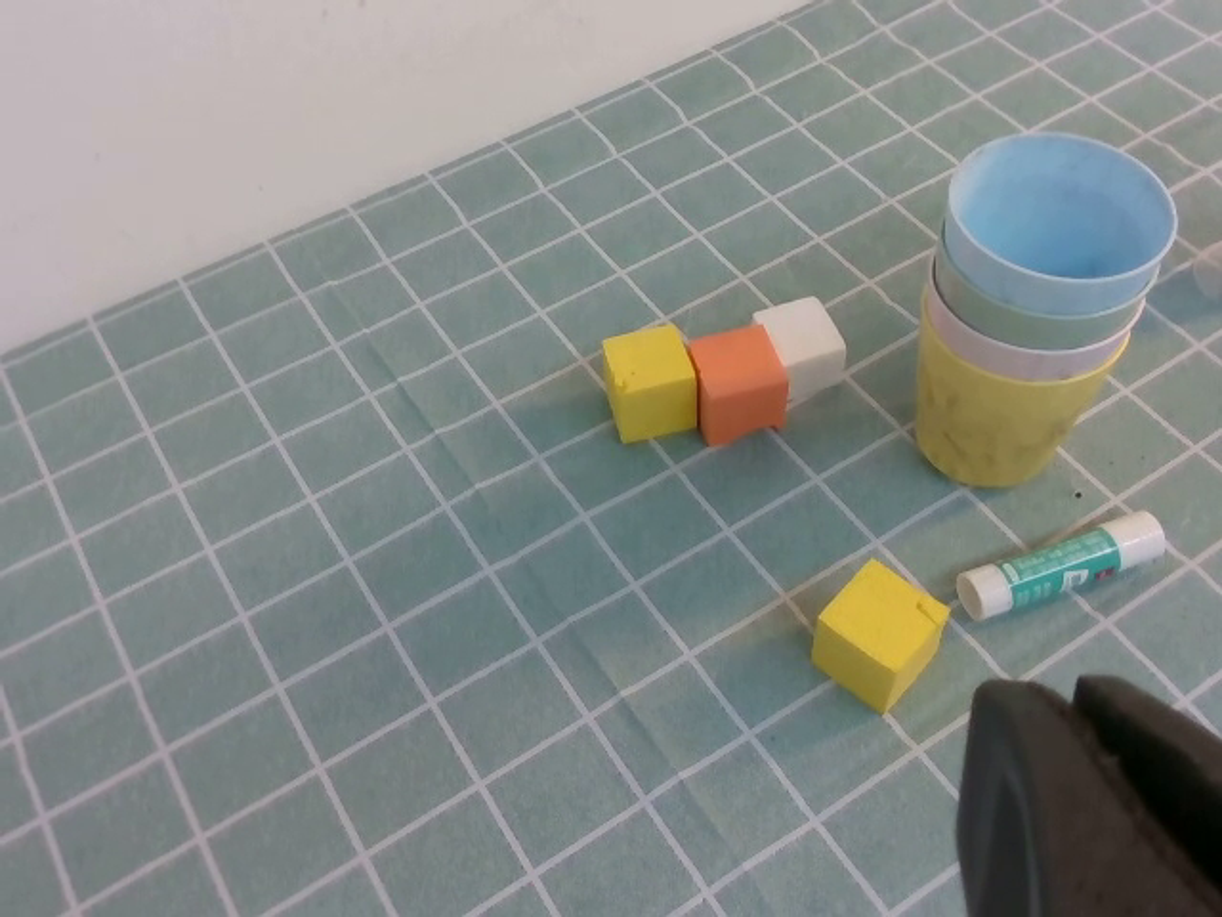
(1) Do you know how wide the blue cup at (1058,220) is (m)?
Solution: Roughly 0.074 m.
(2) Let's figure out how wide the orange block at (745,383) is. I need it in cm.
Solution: Roughly 3.9 cm.
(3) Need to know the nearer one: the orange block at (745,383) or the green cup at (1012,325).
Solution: The green cup.
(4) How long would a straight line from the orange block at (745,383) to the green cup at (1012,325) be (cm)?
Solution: Roughly 12.0 cm.
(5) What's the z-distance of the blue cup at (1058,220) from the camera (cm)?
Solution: Roughly 43.8 cm.
